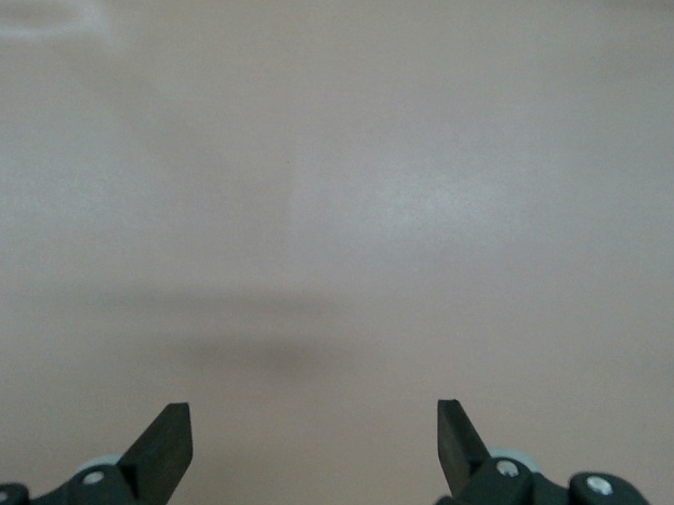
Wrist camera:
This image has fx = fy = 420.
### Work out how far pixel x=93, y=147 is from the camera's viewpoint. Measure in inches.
The camera is 24.6 in from pixel x=93, y=147.

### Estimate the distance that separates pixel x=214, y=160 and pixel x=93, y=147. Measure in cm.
I'd say 18.5 cm.

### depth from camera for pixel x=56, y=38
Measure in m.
Approximately 0.623 m.

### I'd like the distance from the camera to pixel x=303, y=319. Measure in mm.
It's 614 mm away.

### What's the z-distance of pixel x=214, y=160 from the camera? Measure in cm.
The camera is 61.5 cm from pixel x=214, y=160.

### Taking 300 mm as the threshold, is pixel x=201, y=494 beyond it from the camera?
yes

